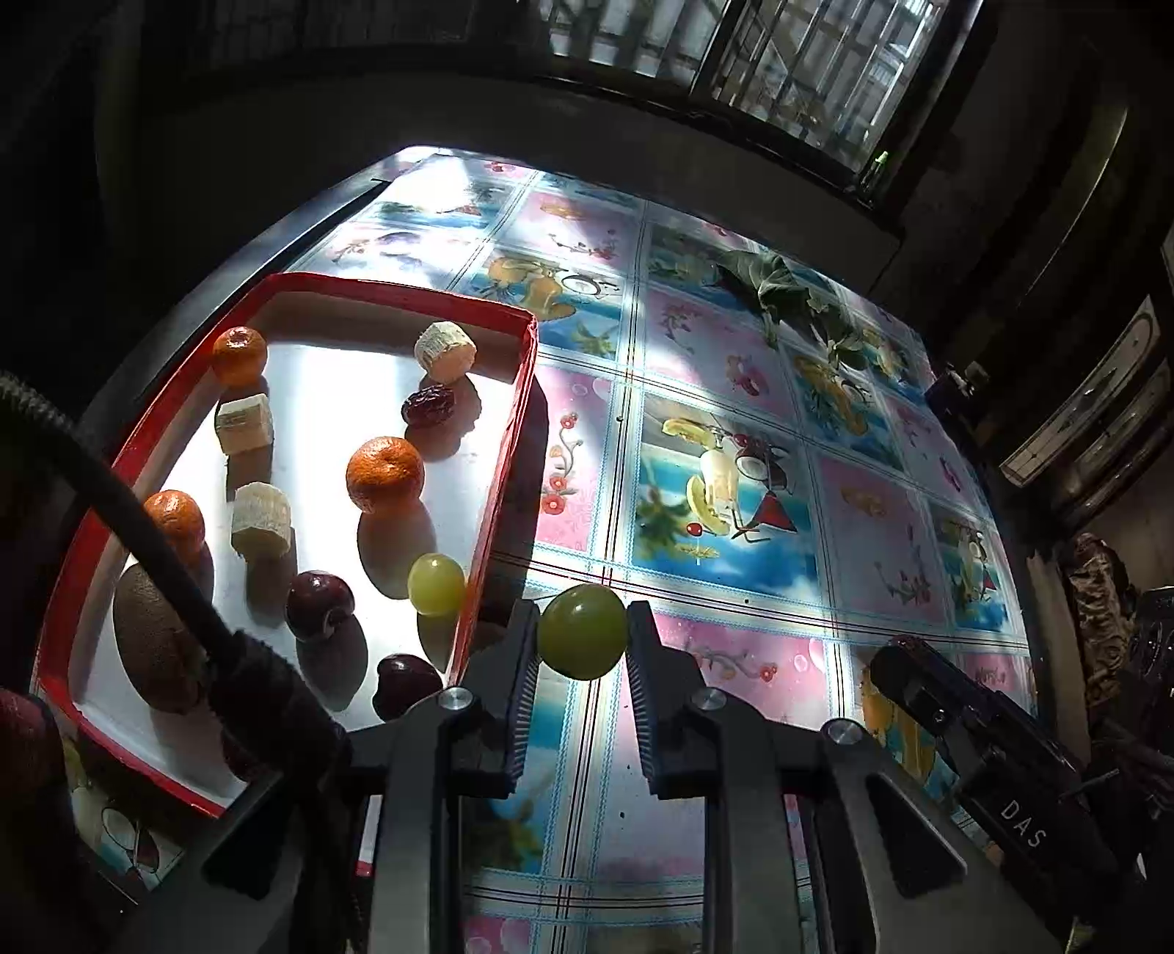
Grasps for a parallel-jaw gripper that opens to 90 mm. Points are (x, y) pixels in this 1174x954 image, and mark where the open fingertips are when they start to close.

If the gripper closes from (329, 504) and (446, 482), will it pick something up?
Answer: Yes

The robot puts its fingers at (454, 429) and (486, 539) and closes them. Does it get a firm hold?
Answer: No

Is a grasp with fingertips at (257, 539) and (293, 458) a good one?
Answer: No

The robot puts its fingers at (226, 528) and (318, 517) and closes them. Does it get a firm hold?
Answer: Yes

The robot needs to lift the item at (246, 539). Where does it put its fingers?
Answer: [[225, 535], [317, 529]]

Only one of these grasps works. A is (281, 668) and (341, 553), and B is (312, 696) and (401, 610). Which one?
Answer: A

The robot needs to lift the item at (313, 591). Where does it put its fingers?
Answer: [[280, 656], [371, 576]]

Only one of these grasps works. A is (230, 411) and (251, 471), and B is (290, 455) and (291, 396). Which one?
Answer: A

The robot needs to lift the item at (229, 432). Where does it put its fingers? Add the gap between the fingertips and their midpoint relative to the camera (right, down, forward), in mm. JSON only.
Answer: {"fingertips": [[201, 492], [295, 384]], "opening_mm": 82, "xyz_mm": [-175, -33, 189]}

